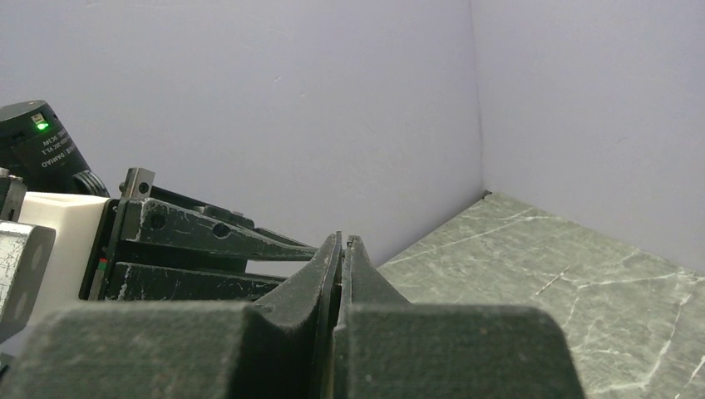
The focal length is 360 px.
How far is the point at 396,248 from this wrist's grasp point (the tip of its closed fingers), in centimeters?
74.2

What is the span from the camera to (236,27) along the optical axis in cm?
54.2

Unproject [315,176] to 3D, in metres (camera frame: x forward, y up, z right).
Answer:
(0.696, 0.041, -0.084)

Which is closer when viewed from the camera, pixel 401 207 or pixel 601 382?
pixel 601 382

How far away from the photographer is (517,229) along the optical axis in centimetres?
81.8

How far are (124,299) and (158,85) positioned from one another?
1.466ft

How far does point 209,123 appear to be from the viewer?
565mm

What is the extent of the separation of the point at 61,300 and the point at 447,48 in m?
0.778

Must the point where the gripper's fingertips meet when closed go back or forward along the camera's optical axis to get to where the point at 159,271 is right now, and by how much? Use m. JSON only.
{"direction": "forward", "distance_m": 0.022}

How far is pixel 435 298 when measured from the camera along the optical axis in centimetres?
71.1

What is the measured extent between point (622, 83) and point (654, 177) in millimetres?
172

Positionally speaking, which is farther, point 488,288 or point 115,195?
point 488,288

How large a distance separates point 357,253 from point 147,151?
526 millimetres

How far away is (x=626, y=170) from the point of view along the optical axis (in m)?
0.651

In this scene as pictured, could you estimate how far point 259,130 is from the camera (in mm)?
610

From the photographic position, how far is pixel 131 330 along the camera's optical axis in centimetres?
3.2

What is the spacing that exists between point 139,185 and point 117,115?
40.0 cm

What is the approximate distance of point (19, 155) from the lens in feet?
0.626

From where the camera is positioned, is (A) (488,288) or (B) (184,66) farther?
(A) (488,288)

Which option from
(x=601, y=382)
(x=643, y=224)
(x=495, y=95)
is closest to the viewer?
(x=601, y=382)

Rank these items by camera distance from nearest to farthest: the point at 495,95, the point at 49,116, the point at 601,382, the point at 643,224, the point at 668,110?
the point at 49,116 < the point at 601,382 < the point at 668,110 < the point at 643,224 < the point at 495,95

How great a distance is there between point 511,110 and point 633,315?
0.456 m

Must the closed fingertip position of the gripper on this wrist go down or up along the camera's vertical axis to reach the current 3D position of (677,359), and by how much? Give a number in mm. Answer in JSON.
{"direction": "down", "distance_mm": 215}

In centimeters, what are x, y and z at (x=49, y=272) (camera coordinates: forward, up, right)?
(14.3, -3.0, -12.4)

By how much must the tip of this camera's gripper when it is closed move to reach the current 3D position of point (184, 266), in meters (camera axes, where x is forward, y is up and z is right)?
(0.034, -0.016, -0.083)

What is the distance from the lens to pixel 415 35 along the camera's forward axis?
71.0 cm

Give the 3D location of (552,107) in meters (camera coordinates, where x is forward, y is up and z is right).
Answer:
(0.716, 0.180, 0.386)
